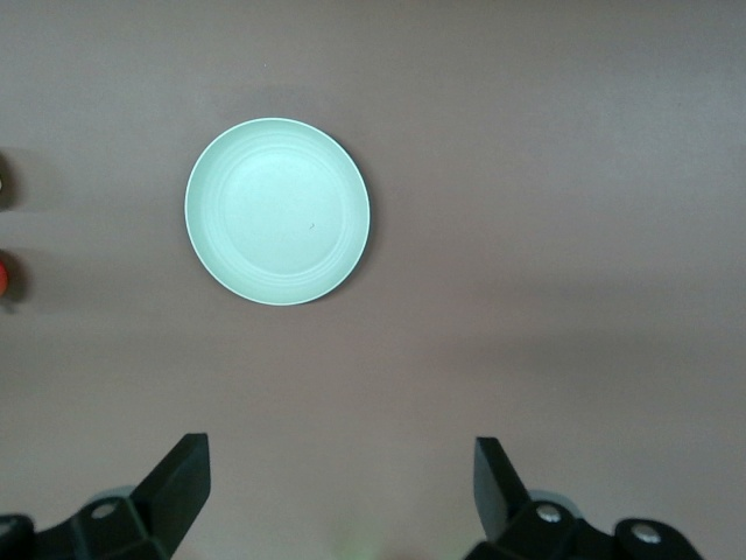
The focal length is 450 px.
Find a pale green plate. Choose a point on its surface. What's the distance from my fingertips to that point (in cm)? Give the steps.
Where the fingertips would meet: pixel (346, 446), depth ≈ 16.4 cm
Pale green plate: pixel (278, 209), depth ≈ 56.4 cm
Ahead = object depth − fingertip depth = 56.4 − 16.4 = 40.0 cm
Right of the fingertips ≈ -11.2 cm
Down from the fingertips ≈ -15.0 cm
Distance = √(ahead² + right² + down²) = √(40.0² + (-11.2)² + (-15.0)²) = 44.2 cm
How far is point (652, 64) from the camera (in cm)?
52.0
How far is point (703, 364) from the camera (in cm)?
58.6
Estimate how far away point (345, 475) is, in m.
0.64
